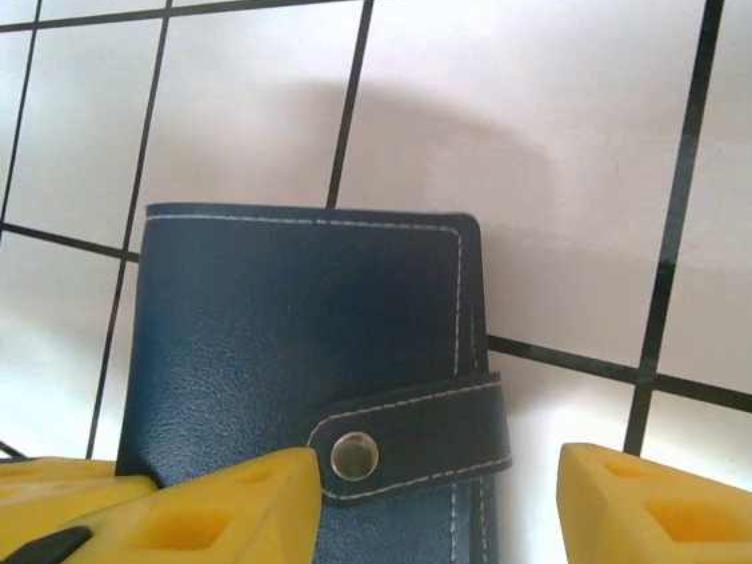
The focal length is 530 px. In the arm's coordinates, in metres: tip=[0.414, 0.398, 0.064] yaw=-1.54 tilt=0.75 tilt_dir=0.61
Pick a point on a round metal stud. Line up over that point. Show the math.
Round metal stud: pixel (354, 452)
Where the gripper would land: (461, 462)
Offset right in the picture ~ -0.018 m
Offset up in the picture ~ 0.003 m
Picture right, in the arm's axes = (cos(yaw), sin(yaw)) = (cos(-1.54), sin(-1.54)) = (0.031, -1.000)
Picture up, in the arm's axes = (-sin(yaw), cos(yaw)) = (1.000, 0.031)
Move = offset right * picture right + offset up * picture up = -0.018 * (0.031, -1.000) + 0.003 * (1.000, 0.031) = (0.002, 0.018) m
Target = tip + move = (0.414, 0.398) + (0.002, 0.018) = (0.416, 0.416) m
Distance to move = sqrt(0.002**2 + 0.018**2) = 0.018 m
Lined up before moving (within 0.02 m)? 0.018 < 0.02, so yes
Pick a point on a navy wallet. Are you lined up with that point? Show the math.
Navy wallet: pixel (295, 327)
Where the gripper would land: (461, 462)
Offset right in the picture ~ -0.031 m
Offset up in the picture ~ 0.027 m
Picture right, in the arm's axes = (cos(yaw), sin(yaw)) = (cos(-1.54), sin(-1.54)) = (0.031, -1.000)
Picture up, in the arm's axes = (-sin(yaw), cos(yaw)) = (1.000, 0.031)
Move = offset right * picture right + offset up * picture up = -0.031 * (0.031, -1.000) + 0.027 * (1.000, 0.031) = (0.026, 0.032) m
Target = tip + move = (0.414, 0.398) + (0.026, 0.032) = (0.440, 0.430) m
Distance to move = sqrt(0.026**2 + 0.032**2) = 0.041 m
Lined up (within 0.02 m)? 0.041 >= 0.02, so no
